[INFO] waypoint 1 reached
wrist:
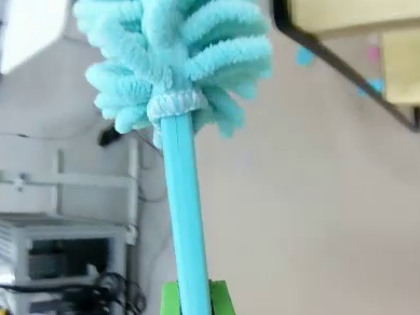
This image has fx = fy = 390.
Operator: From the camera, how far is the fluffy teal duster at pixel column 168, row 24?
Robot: 0.11 metres
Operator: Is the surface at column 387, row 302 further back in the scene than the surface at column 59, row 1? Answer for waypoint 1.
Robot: no
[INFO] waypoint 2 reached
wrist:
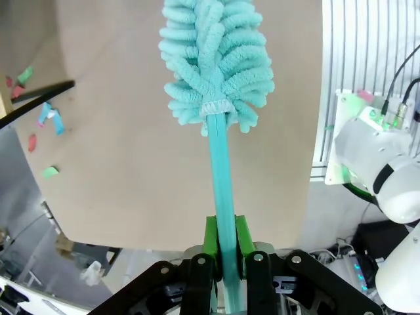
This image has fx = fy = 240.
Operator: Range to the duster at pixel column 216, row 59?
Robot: 0.11 metres
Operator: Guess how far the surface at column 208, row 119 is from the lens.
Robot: 0.11 metres
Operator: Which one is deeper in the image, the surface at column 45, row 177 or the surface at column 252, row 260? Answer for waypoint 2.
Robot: the surface at column 45, row 177
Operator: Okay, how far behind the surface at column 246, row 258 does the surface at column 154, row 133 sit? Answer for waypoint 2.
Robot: 0.28 metres
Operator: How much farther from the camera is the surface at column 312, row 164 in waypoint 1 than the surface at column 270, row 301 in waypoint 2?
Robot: 0.50 metres
